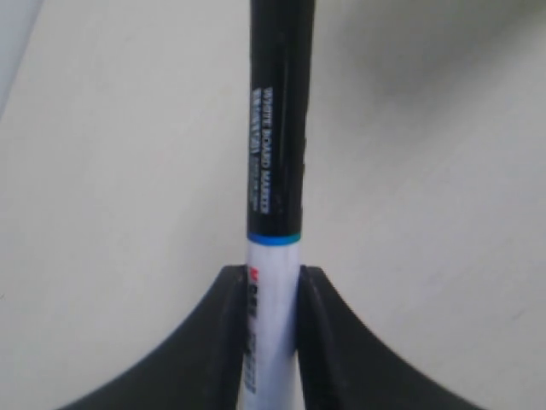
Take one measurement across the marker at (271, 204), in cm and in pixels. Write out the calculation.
Physical span: about 1.2 cm
Endpoints: (247, 204), (300, 205)
Apparent span = sqrt((300 - 247)^2 + (205 - 204)^2) = 53 px
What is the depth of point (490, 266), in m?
0.126
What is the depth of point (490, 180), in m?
0.125
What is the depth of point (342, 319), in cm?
8.7
